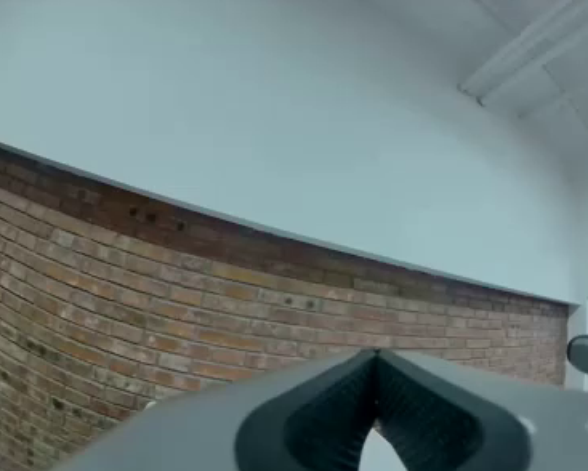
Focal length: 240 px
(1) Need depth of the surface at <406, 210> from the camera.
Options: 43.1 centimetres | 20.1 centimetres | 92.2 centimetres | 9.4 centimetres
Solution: 92.2 centimetres
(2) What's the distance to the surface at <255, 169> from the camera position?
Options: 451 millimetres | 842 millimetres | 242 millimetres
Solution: 842 millimetres
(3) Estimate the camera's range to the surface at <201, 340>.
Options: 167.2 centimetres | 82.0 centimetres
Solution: 82.0 centimetres
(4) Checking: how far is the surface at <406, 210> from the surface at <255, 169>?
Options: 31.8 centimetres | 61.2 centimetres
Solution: 61.2 centimetres
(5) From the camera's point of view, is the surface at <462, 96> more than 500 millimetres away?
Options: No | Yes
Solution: Yes
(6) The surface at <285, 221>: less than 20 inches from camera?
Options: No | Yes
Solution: No
